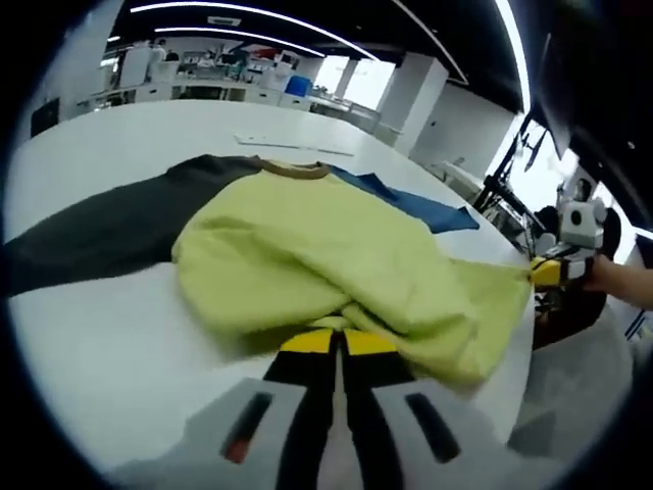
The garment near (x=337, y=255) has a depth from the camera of 16 cm.
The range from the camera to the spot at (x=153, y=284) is 11 cm.
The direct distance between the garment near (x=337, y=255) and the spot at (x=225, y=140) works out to 34 cm.
